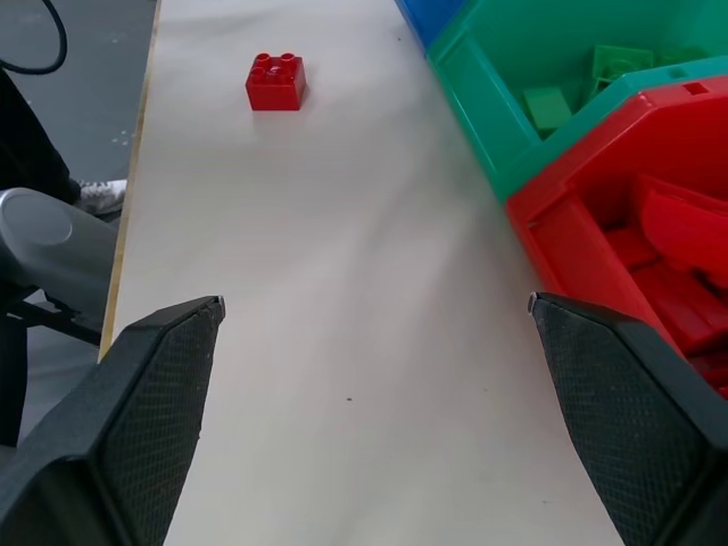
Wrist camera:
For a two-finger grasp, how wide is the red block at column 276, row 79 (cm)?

3.7

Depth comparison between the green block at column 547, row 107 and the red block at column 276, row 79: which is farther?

red block

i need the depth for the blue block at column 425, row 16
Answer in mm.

274

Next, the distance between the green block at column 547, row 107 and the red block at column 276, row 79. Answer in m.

0.158

